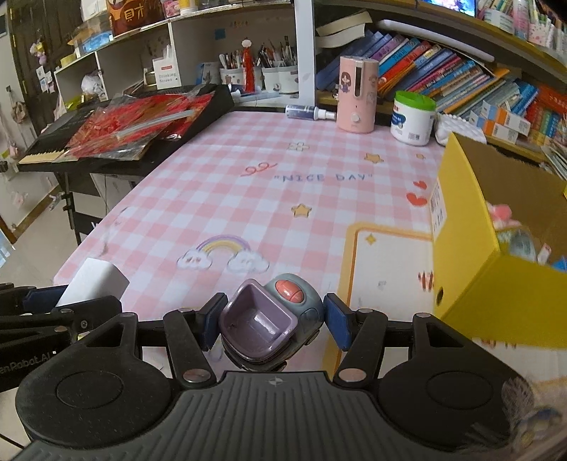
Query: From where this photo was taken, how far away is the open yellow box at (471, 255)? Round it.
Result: 17cm
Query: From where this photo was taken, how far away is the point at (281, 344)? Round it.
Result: 10cm
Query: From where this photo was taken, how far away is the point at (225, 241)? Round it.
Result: 31cm
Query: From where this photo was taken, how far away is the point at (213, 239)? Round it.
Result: 32cm
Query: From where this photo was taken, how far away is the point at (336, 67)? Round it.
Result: 57cm
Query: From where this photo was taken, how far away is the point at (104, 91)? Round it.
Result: 79cm
